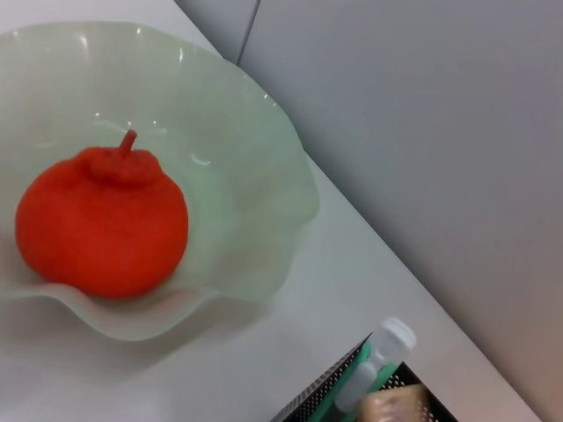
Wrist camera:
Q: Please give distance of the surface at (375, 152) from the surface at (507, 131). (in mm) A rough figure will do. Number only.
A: 100
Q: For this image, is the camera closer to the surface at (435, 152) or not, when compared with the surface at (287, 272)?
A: Nope
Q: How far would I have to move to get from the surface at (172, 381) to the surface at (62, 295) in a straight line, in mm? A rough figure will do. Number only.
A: 85
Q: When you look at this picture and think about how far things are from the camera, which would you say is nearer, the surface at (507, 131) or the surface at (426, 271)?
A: surface at (507, 131)
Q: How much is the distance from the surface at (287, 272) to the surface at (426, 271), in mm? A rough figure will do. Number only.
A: 140
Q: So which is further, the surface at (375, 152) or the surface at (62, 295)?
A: surface at (375, 152)
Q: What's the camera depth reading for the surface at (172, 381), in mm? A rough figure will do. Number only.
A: 290
